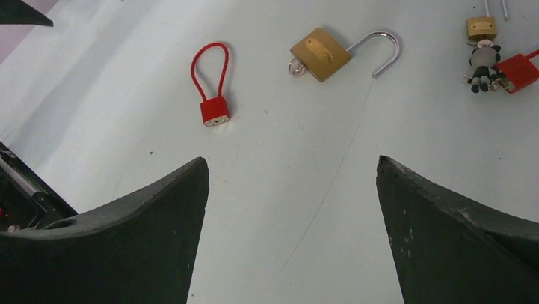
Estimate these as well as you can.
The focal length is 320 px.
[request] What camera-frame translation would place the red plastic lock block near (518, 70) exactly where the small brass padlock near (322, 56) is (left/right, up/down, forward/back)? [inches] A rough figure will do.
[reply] 8 inches left, then 1 inch up, then 3 inches forward
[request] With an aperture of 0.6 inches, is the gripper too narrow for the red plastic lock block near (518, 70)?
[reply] yes
